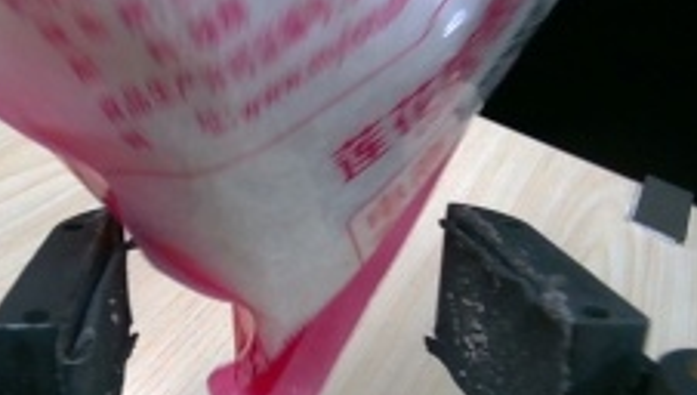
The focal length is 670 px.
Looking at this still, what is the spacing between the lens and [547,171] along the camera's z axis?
0.30 meters

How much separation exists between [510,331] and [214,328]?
110mm

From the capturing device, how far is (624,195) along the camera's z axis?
304 millimetres

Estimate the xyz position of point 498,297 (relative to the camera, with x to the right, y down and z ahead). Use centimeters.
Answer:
(1.9, 1.3, 9.1)

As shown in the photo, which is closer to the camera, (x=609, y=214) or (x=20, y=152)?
(x=20, y=152)

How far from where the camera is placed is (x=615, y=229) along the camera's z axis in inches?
11.10

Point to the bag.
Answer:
[229, 23]

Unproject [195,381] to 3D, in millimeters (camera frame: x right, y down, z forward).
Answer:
(-39, 47, 165)

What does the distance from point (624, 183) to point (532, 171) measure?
0.146 ft

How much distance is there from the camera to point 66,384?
0.219 feet

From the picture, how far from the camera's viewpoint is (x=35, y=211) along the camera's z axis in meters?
0.20

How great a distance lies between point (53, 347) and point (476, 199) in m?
0.22

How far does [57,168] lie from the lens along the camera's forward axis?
0.21m

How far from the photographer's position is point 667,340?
235mm

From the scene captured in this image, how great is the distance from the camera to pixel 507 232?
99 mm
